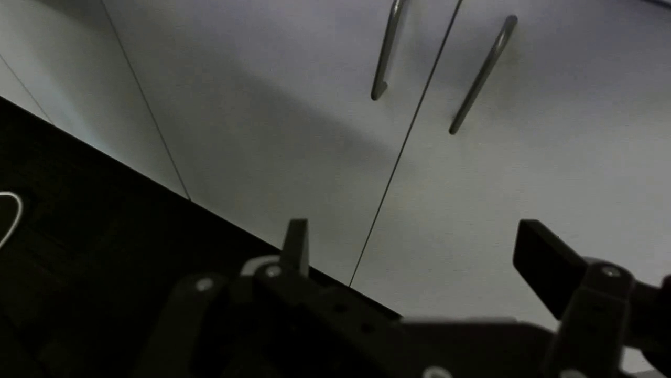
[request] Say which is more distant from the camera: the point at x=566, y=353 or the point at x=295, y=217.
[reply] the point at x=295, y=217
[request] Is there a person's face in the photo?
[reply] No
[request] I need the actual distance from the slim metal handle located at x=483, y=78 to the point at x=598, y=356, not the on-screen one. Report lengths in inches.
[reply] 10.3 inches
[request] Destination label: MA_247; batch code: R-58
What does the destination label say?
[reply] MA_247
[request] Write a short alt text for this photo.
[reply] Gripper in front of pale cabinet doors
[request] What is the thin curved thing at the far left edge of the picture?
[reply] A white cord or cable
